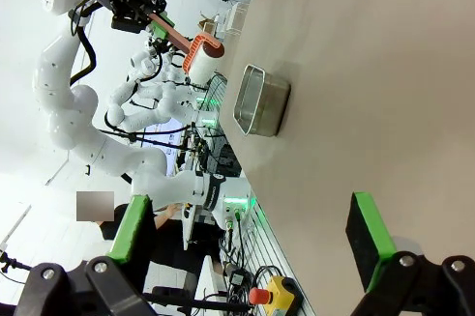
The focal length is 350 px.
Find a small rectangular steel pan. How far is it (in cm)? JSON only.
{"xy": [263, 101], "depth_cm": 61.6}
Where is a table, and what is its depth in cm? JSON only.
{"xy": [412, 45], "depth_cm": 33.6}
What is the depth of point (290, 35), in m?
0.719
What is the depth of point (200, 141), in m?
2.398
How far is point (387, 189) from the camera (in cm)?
32.3
